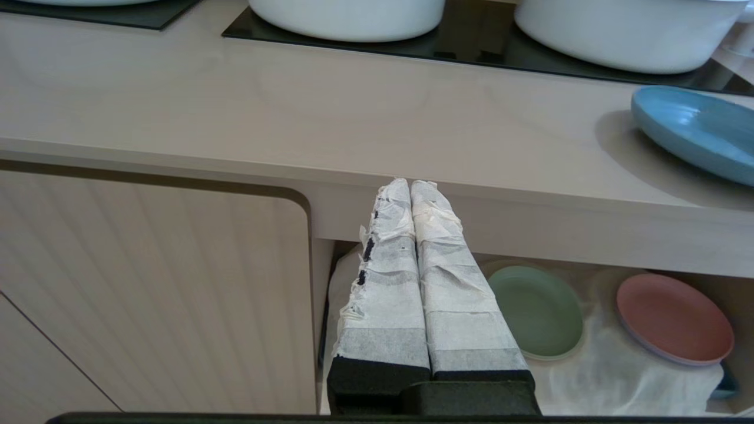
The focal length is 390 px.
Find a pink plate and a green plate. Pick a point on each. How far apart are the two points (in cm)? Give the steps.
Pink plate: at (674, 317), depth ≈ 78.1 cm
Green plate: at (539, 310), depth ≈ 77.9 cm
Gap in the image plane ≈ 27.6 cm
Depth gap = 78.1 - 77.9 = 0.2 cm
Distance = √(gap in the image plane² + depth gap²) = √(27.6² + 0.2²) = 27.6 cm
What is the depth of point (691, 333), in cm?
75.4
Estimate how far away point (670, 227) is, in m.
0.39
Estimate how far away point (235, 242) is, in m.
0.41
